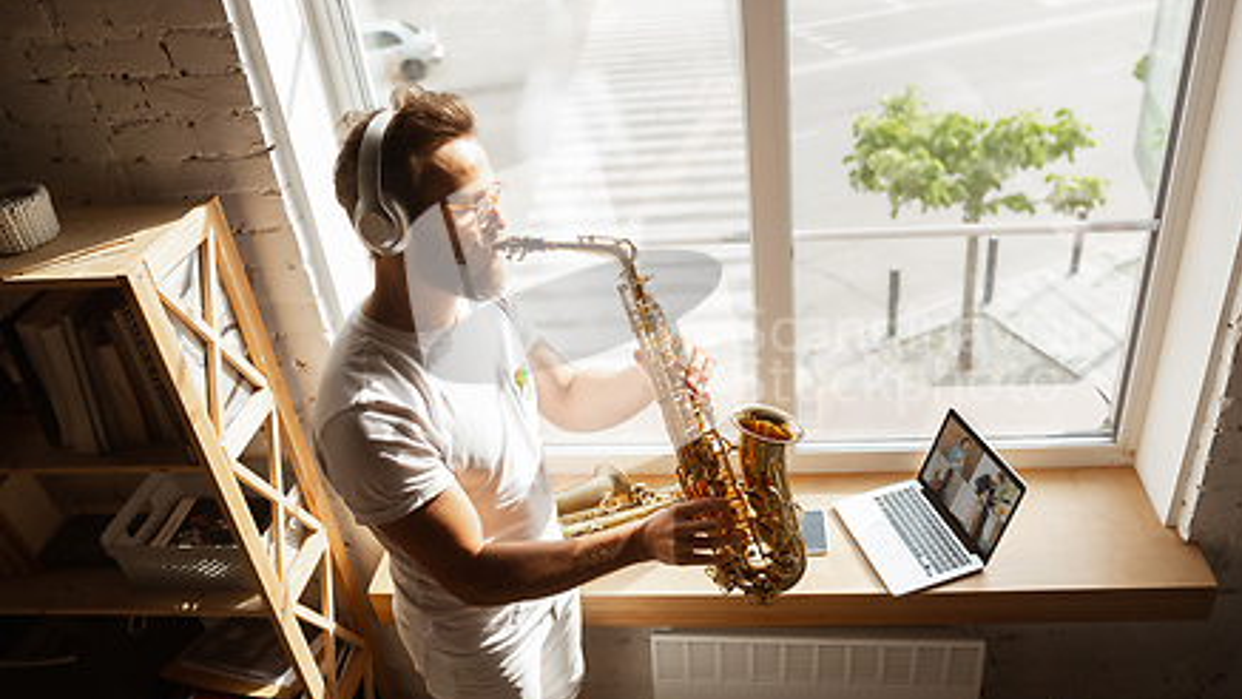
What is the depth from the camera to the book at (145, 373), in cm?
176.0
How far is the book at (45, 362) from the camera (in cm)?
174.9
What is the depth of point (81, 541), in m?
2.162
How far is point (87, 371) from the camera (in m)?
1.757
